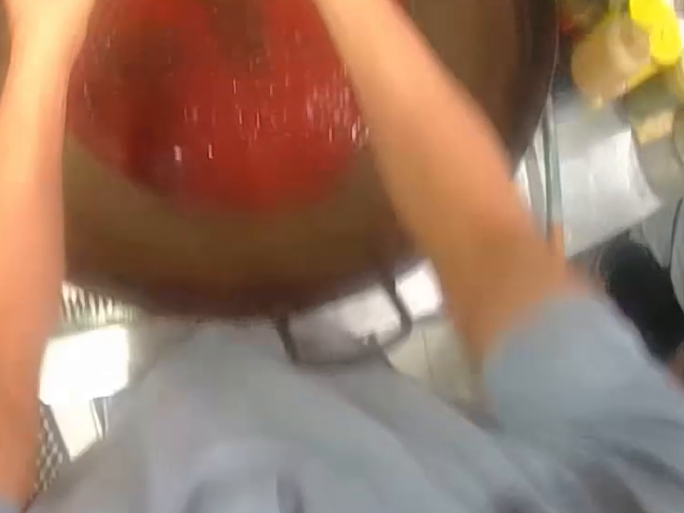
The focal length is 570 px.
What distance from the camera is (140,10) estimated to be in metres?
0.537

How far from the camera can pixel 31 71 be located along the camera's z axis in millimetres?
301

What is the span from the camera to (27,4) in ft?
0.966

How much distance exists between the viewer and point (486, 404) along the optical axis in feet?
0.900

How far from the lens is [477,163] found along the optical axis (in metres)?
0.358
